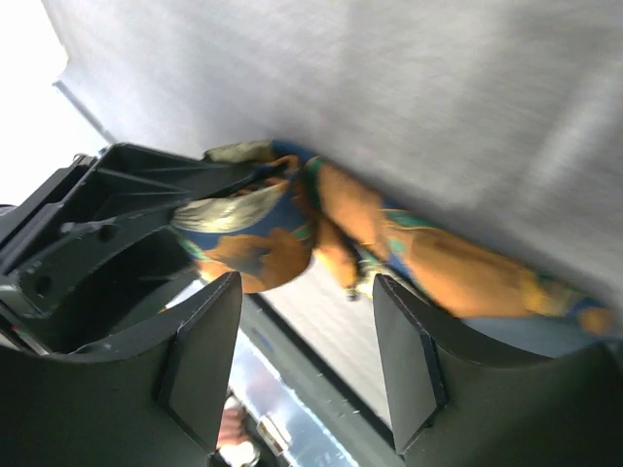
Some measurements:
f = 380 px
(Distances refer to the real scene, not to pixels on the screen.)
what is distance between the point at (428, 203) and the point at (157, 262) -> about 14.8 centimetres
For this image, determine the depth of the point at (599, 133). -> about 9.4 centimetres
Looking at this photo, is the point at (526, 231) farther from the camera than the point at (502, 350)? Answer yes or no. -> yes
